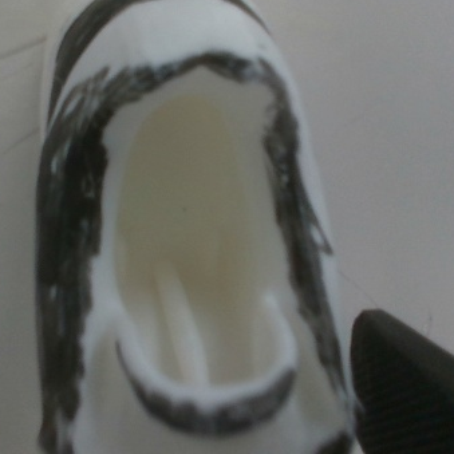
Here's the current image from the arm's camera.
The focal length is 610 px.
Straight-line range from the fingertips to the shoe @ (185,227): 1.2 inches.
